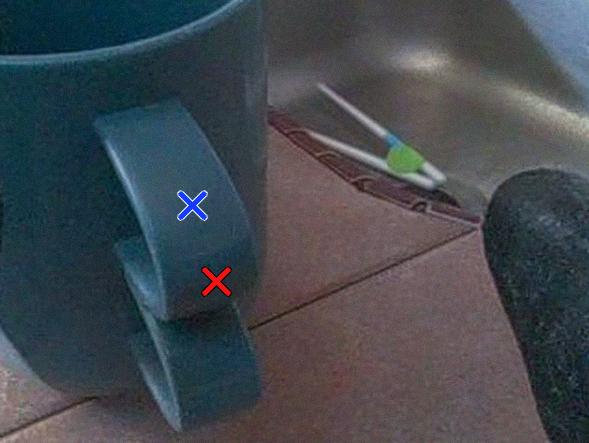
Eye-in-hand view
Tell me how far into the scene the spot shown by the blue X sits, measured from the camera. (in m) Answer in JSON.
{"answer_m": 0.111}
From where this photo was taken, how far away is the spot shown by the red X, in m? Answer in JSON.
{"answer_m": 0.115}
